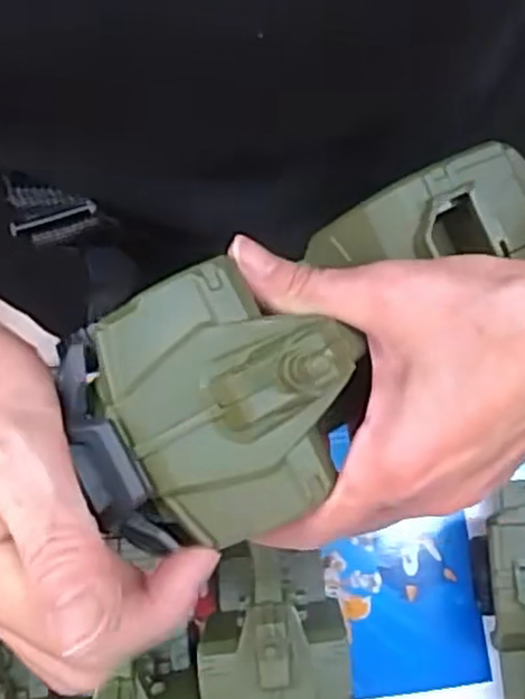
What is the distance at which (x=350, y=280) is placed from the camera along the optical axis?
0.801 feet

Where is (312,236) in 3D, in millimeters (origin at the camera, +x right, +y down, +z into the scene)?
(19, -41, 289)

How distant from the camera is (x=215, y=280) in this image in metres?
0.236

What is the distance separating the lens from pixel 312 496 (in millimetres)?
239

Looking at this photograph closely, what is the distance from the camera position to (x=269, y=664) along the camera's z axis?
1.324 ft

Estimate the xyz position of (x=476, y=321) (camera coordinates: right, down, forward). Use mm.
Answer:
(62, -8, 227)

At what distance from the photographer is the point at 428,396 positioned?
23.0 cm

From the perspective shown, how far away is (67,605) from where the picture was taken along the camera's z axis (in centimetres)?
19.5

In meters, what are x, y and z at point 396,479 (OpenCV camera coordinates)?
(0.040, 0.038, 0.231)

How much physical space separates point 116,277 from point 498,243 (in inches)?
5.96

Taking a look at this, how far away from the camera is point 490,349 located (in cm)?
22.5

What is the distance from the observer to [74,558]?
7.91 inches

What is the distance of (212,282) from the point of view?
23.6 centimetres
